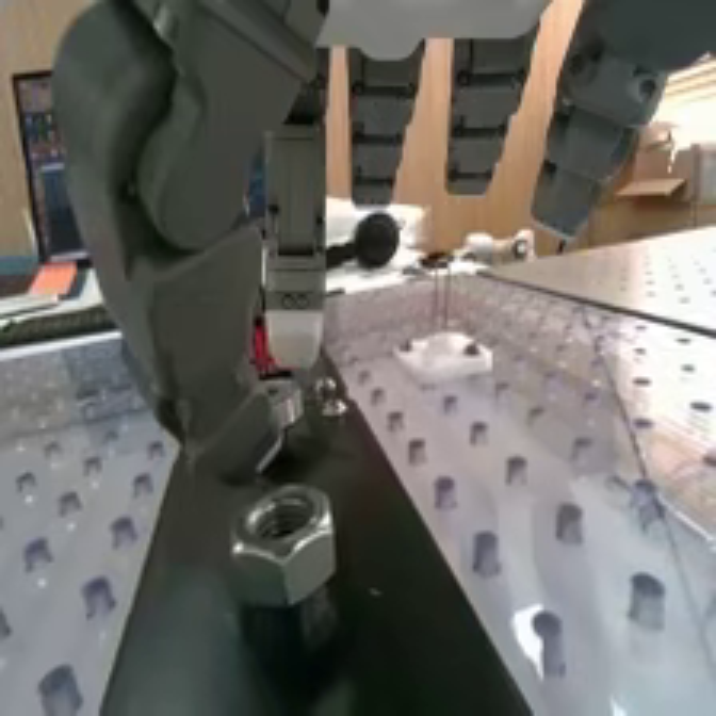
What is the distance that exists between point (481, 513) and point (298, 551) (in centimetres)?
6.4

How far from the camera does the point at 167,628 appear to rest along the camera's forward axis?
87 mm

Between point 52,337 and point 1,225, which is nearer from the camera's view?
point 52,337

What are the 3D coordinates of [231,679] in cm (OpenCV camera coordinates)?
(-2.3, 4.2, 7.6)

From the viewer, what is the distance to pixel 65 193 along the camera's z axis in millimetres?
938

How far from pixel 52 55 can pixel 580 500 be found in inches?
115.95

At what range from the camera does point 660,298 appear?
0.282 meters

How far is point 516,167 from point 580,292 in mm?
2702

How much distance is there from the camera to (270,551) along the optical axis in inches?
2.98

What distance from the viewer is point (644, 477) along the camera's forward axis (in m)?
0.124

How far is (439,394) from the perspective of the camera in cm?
19.2

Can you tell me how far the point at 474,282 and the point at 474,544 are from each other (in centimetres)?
30.9

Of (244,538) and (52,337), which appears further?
(52,337)

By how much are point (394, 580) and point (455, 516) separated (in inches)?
1.41

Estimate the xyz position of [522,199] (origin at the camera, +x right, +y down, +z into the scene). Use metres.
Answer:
(1.028, -0.759, 2.806)

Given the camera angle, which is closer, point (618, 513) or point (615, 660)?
point (615, 660)

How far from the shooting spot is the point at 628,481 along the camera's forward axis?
0.409 ft

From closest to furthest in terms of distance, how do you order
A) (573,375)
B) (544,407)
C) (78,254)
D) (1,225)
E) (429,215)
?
(544,407) → (573,375) → (78,254) → (429,215) → (1,225)

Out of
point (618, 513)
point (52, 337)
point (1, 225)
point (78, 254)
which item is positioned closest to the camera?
point (618, 513)

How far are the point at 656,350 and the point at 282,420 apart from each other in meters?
0.177

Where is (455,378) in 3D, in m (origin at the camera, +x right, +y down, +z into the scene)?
(0.044, 0.008, 0.206)

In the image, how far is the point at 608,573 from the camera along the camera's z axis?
9.7 centimetres

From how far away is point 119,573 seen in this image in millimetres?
119
